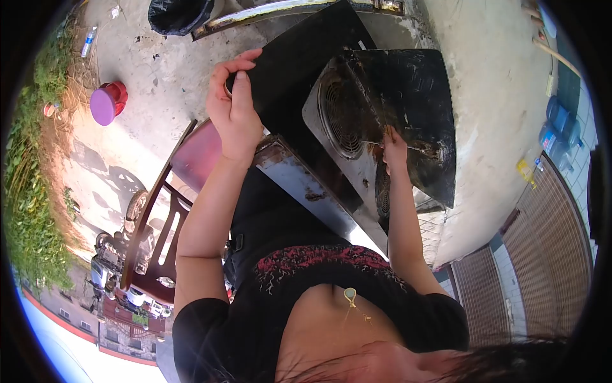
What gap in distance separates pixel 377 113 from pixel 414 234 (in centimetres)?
43.8

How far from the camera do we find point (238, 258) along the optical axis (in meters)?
0.408

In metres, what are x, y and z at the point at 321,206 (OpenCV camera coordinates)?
(0.032, 0.019, 0.332)

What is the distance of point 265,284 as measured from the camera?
7.97 inches

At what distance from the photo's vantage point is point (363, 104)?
55.7cm

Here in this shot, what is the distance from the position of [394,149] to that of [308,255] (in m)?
0.314

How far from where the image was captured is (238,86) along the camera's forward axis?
17.0 cm

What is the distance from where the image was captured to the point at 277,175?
0.278 metres

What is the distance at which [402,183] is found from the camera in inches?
15.40

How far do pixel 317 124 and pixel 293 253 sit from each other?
261 mm

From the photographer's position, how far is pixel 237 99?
0.170 m

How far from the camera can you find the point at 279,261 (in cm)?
24.1

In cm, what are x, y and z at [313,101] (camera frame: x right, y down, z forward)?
(2.1, -19.2, 37.3)

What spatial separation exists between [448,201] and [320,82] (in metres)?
0.617

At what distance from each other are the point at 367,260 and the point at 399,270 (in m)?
0.162

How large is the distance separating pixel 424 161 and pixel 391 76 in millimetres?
324

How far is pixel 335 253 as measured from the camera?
0.836ft

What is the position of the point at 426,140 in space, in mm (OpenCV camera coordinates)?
(349, -155, 461)
